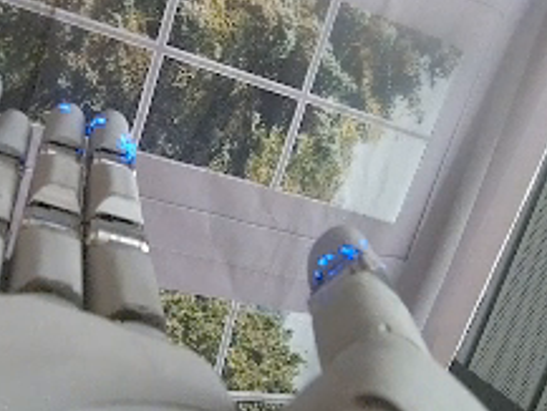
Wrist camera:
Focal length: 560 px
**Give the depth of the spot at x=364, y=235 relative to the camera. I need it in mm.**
831 mm

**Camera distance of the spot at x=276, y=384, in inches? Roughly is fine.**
33 in

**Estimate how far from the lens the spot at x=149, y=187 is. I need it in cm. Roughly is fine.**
67 cm

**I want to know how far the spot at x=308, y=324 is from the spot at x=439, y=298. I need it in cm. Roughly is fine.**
20 cm

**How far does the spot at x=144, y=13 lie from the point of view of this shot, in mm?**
608 mm

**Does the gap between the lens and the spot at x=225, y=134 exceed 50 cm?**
yes

